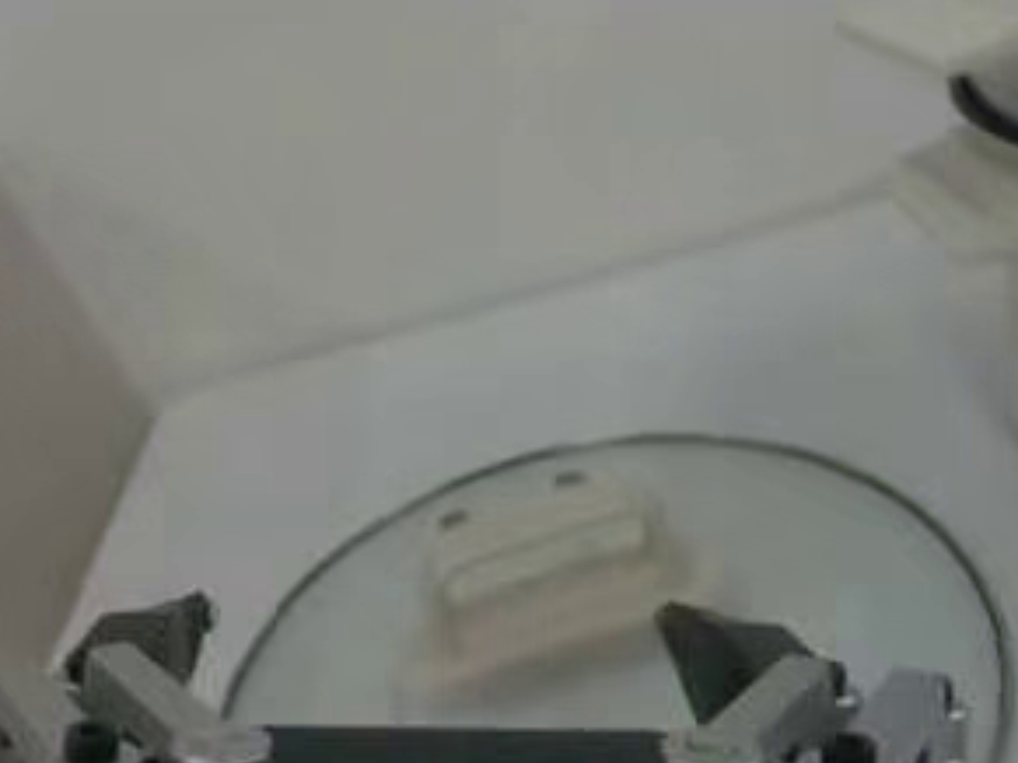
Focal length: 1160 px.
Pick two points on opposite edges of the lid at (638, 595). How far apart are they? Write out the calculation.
Actual size ≈ 26.9 cm
Edges: (324, 562), (1002, 635)
Size in pixels = √((1002 - 324)² + (635 - 562)²) = 682 px
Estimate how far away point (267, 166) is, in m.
0.69
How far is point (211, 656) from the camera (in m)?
0.49
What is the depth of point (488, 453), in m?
0.57
